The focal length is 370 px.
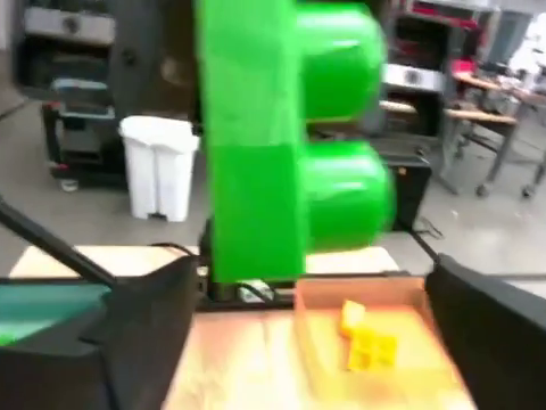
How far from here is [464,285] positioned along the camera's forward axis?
0.086 metres

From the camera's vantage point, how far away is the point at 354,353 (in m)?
0.532

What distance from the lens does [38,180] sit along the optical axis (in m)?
2.615

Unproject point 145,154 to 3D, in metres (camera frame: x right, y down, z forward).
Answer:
(-0.736, -0.291, 2.133)

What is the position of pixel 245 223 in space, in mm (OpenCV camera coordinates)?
(-6, 4, 77)

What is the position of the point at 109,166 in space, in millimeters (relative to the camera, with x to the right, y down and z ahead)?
(-1156, -269, 2623)

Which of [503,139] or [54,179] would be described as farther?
[503,139]

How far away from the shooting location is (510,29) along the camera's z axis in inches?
162.04

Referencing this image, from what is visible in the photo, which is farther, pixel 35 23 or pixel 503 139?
pixel 503 139

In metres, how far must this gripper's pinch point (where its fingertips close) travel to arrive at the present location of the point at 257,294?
0.546

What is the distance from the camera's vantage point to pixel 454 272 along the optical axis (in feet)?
0.302

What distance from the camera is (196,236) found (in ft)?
7.369

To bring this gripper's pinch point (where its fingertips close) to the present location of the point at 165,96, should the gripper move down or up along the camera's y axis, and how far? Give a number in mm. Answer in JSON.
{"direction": "up", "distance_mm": 57}

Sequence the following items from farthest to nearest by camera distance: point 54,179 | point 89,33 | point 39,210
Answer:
point 54,179
point 39,210
point 89,33

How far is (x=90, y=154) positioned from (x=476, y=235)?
113.55 inches

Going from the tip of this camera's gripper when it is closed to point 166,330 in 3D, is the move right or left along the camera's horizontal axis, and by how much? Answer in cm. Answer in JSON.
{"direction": "left", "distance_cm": 3.7}

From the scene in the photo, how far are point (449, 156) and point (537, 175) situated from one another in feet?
2.727

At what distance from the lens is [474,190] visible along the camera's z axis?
353.6 cm

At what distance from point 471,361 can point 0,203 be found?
0.558 metres

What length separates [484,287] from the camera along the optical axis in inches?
3.25

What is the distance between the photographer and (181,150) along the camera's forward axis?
6.969 feet

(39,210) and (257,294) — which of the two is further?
(39,210)

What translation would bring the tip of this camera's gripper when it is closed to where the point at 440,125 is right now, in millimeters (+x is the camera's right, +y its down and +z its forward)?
(66, -56, 62)

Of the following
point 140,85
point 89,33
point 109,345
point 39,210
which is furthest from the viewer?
point 39,210

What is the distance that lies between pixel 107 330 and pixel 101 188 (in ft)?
9.306

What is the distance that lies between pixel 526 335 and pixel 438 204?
3431 mm

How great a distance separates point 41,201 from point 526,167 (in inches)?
193.60
